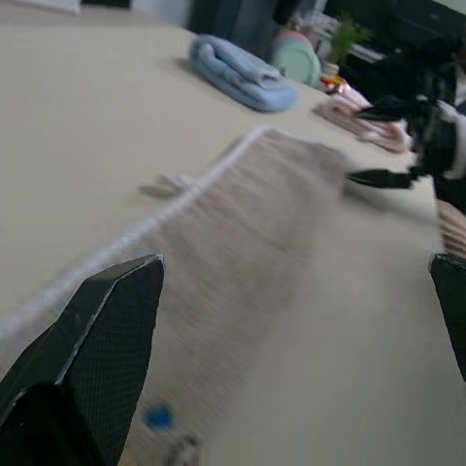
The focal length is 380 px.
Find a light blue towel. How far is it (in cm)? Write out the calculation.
Pixel: (236, 72)
Edge pixels: (191, 46), (292, 105)
Span in the image = √((292 − 191)² + (105 − 46)²) = 117 px
Physical span ≈ 18.1 cm
Distance from the camera = focal length × physical span ÷ span in the image = 380 × 18.1 ÷ 117 = 58.8 cm
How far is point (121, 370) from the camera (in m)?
0.07
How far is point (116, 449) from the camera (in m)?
0.07
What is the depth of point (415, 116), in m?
0.40
